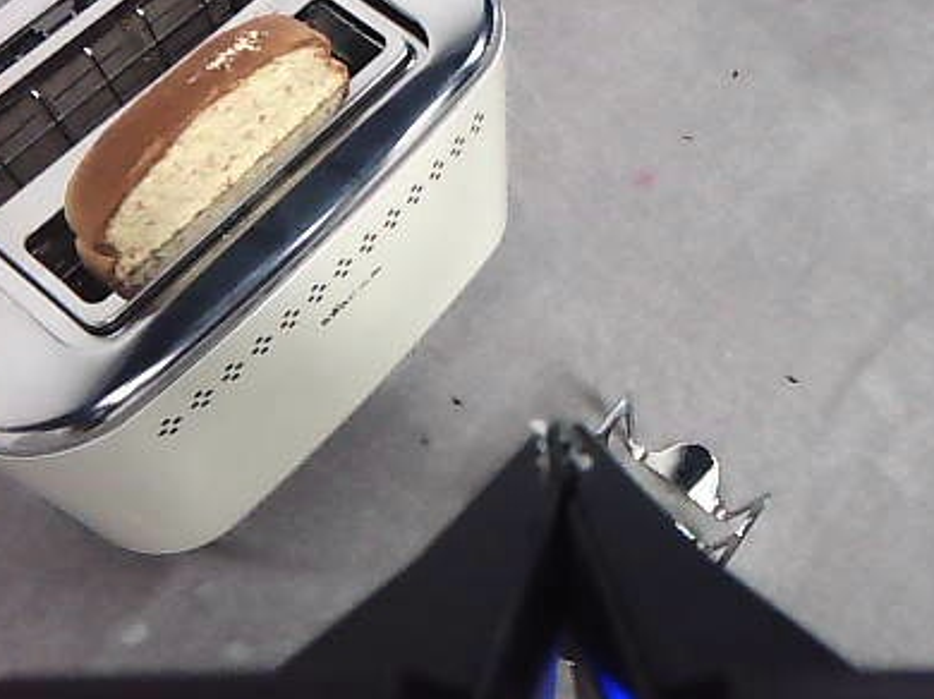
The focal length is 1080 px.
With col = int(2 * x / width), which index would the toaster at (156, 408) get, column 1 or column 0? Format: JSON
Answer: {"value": "column 0"}
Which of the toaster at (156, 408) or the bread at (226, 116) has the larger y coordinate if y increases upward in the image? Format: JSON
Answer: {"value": "the bread"}
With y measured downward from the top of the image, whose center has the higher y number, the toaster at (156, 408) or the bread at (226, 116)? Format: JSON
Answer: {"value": "the toaster"}
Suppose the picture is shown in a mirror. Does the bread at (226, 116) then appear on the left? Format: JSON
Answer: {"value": "no"}
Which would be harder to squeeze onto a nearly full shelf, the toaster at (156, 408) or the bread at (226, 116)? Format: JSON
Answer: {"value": "the toaster"}
